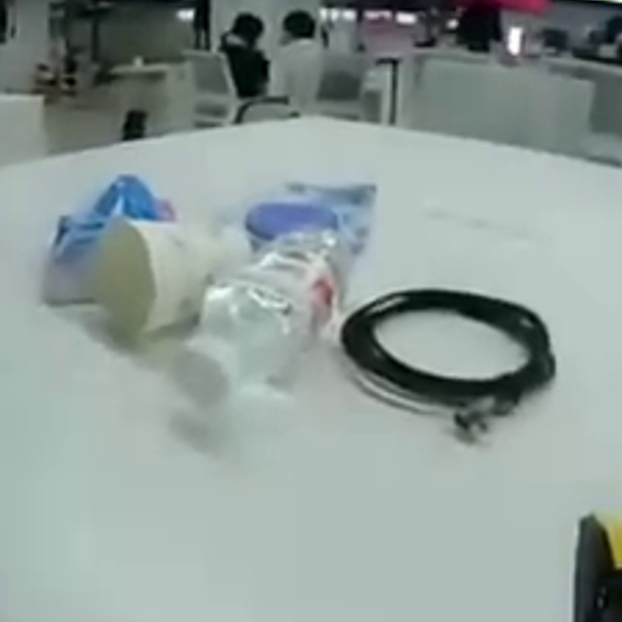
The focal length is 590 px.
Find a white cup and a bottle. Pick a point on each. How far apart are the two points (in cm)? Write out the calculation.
White cup: pixel (156, 269), depth ~ 32.3 cm
Bottle: pixel (266, 311), depth ~ 29.7 cm
Gap in the image plane ~ 6.5 cm
Depth gap = 32.3 - 29.7 = 2.6 cm
Total distance = sqrt(gap in the image plane**2 + depth gap**2) = sqrt(6.5**2 + 2.6**2) = 7.0 cm
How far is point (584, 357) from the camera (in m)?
0.331
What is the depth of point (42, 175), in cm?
79.2
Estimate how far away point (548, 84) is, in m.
1.247
